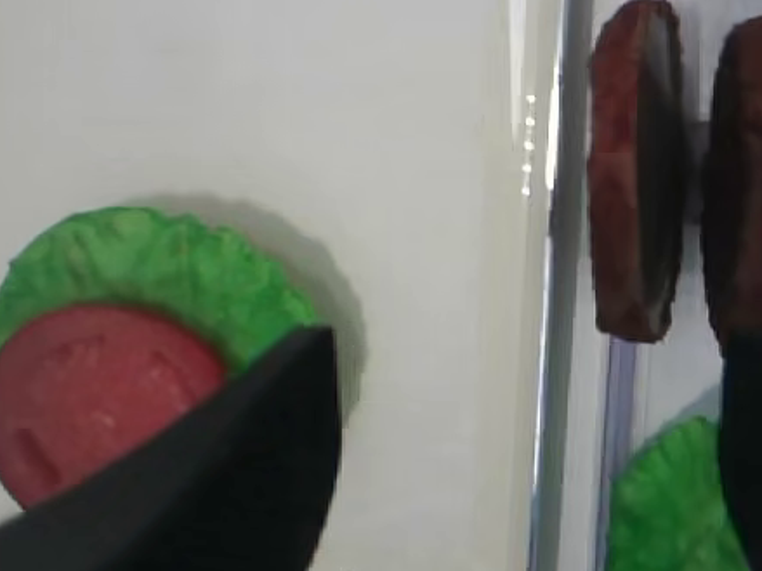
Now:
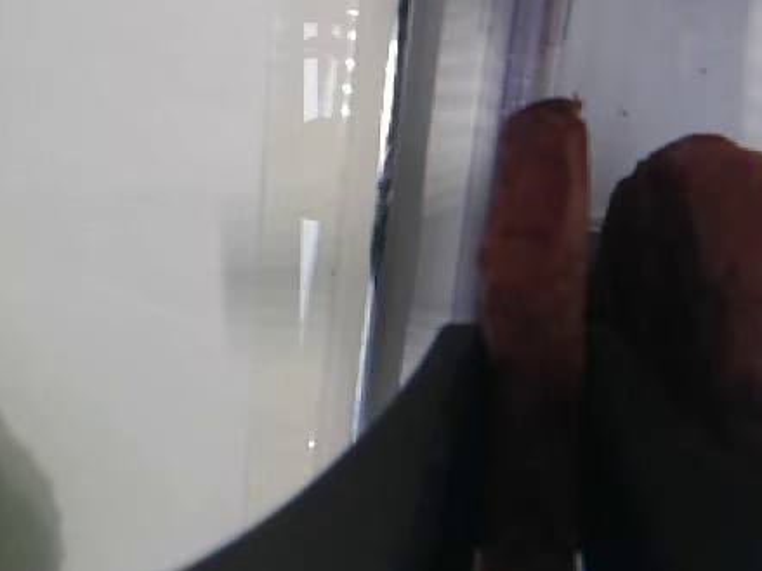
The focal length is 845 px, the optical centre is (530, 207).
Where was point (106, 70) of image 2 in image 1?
[388, 33]
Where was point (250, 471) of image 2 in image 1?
[475, 301]
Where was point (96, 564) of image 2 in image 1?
[379, 364]
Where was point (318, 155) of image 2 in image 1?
[514, 80]
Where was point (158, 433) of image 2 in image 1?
[418, 272]
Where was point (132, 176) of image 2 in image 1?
[402, 99]
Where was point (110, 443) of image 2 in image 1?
[388, 278]
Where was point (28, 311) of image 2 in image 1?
[342, 189]
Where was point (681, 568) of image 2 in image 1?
on the gripper
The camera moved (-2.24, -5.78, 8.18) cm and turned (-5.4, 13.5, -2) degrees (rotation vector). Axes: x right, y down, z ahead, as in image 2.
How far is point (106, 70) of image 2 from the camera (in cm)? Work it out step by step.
Same point in image 1: (388, 33)
Lens distortion: small
Without the rotation = (388, 33) rotated by (5.4, -13.5, 2) degrees = (172, -77)
Shift in y = -77 − 70 = -147 px
Pixels from centre = -77 − 207 = -284 px
Depth = (focal length × move down − pixels from centre × move ahead) ÷ shift = (845 × (-5.78) − (-284) × 8.18) ÷ (-147) = (-4884.1 − (-2323.12)) ÷ (-147) = -2560.98 ÷ (-147) = 17.4 cm
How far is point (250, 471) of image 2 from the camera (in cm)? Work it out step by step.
Same point in image 1: (475, 301)
Lens distortion: small
Without the rotation = (475, 301) rotated by (5.4, -13.5, 2) degrees = (267, 217)
Shift in y = 217 − 471 = -254 px
Pixels from centre = 217 − 207 = 10 px
Depth = (focal length × move down − pixels from centre × move ahead) ÷ shift = (845 × (-5.78) − 10 × 8.18) ÷ (-254) = (-4884.1 − 81.8) ÷ (-254) = -4965.9 ÷ (-254) = 19.6 cm
